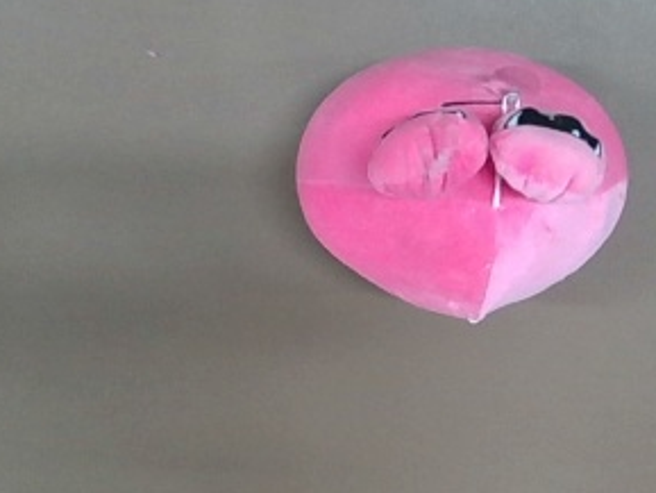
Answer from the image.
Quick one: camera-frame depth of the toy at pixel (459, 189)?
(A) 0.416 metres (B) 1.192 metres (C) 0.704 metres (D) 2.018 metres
A

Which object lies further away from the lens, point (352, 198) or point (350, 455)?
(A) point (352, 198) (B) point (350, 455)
B

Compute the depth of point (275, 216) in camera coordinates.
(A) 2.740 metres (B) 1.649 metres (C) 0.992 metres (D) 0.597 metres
D

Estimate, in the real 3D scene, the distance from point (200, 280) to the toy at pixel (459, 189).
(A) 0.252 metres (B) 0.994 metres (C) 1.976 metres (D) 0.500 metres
A

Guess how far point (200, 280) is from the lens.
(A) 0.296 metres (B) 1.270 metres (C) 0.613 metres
C

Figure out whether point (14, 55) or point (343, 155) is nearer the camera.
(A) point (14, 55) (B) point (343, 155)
B

